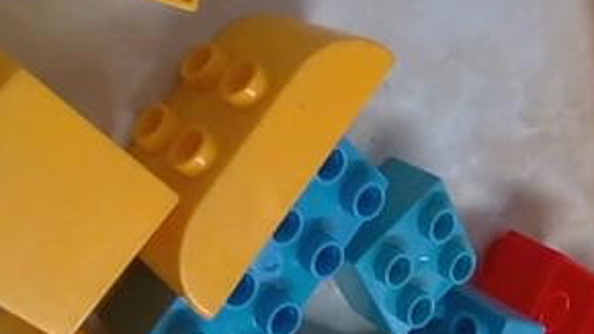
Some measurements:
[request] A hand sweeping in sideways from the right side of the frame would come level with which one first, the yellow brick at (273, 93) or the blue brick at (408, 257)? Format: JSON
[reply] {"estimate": "the blue brick"}
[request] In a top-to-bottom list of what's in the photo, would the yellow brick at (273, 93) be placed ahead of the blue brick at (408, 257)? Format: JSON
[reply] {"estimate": "yes"}
